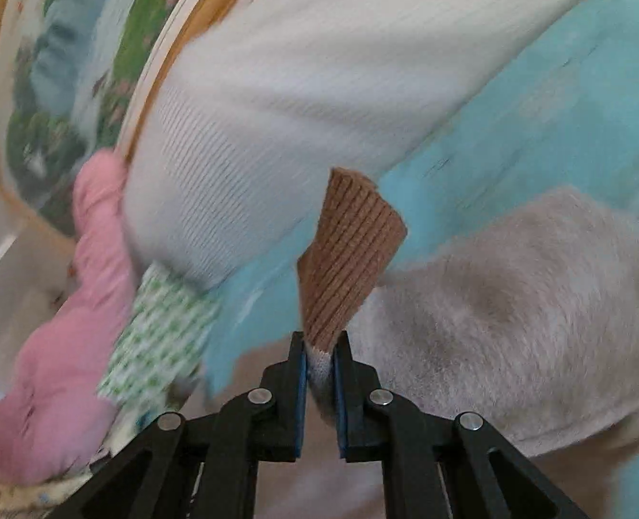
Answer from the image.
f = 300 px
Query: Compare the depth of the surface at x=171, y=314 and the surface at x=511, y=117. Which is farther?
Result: The surface at x=171, y=314.
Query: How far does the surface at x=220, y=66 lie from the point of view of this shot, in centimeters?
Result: 35.1 cm.
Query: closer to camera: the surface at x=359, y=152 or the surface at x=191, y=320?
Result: The surface at x=359, y=152.
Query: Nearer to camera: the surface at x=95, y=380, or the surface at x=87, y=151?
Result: The surface at x=95, y=380.
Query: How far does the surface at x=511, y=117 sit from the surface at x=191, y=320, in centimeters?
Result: 73.9 cm.
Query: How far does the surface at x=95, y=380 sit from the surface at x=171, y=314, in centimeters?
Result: 27.4 cm.
